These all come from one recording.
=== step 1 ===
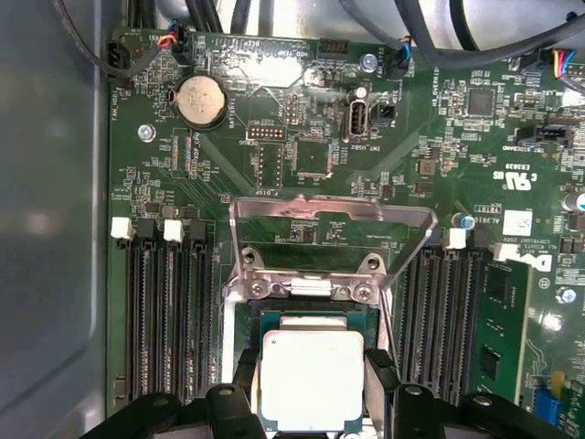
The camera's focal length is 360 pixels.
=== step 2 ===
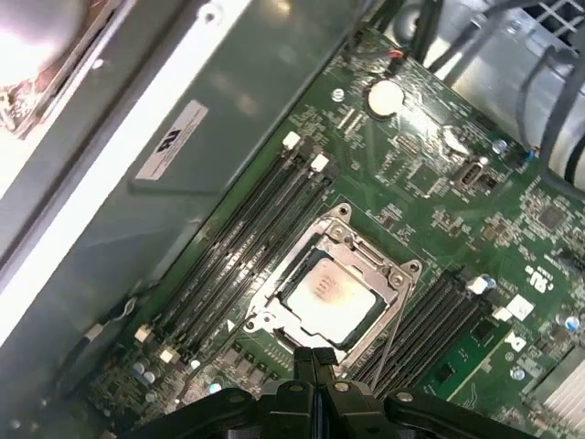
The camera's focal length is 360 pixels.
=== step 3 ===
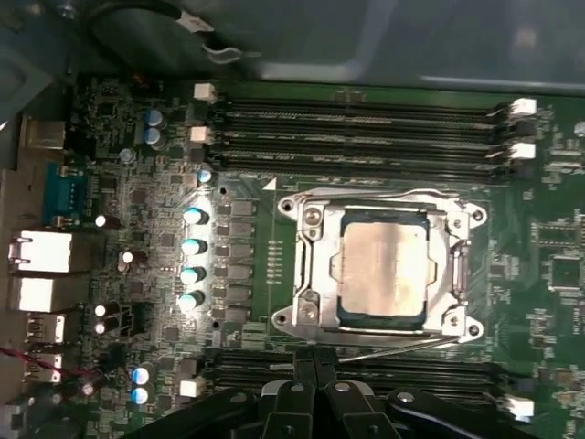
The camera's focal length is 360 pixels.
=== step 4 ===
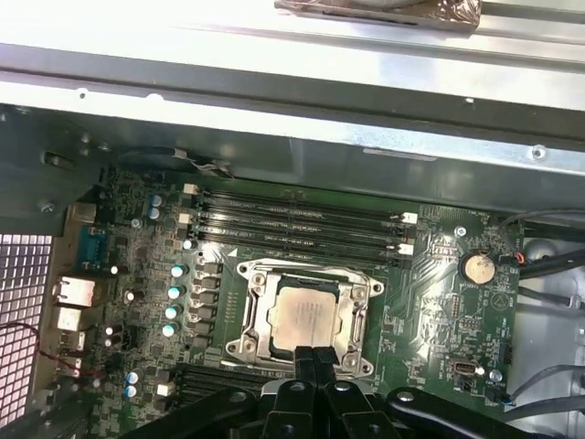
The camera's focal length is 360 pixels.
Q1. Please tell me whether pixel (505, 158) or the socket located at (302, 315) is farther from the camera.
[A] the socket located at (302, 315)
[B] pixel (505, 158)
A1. A

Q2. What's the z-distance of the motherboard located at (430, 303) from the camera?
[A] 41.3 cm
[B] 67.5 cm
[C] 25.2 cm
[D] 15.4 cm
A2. C

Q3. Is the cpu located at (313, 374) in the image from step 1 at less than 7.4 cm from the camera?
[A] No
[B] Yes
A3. A

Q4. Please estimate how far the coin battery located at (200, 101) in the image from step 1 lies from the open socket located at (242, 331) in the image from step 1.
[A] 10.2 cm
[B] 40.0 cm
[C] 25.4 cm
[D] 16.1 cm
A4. A

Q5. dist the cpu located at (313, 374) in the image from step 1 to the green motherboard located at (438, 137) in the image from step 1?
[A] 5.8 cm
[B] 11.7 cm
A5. B

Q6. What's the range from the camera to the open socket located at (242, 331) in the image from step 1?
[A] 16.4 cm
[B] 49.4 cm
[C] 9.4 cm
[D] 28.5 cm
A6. A

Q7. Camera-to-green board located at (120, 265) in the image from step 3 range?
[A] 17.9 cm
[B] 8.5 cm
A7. A

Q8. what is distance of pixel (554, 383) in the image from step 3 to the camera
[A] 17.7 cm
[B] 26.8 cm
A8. A

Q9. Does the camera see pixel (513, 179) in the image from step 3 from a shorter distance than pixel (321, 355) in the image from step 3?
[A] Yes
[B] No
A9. B

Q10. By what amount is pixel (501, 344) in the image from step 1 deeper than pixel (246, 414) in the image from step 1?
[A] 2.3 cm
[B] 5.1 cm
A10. B

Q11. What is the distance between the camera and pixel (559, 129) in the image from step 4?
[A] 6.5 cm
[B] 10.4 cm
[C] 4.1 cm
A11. B

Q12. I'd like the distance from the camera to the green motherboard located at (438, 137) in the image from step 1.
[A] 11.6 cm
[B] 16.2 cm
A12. B

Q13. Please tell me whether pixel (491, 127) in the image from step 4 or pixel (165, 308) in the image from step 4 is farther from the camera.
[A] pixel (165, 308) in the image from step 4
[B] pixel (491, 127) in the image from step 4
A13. A

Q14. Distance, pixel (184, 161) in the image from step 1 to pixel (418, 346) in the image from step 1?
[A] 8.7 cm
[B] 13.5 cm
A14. B

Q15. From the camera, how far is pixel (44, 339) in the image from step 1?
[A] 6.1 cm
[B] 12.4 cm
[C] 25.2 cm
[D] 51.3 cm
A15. B

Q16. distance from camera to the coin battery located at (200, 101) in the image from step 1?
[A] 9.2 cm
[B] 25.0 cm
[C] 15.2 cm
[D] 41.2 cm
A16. C

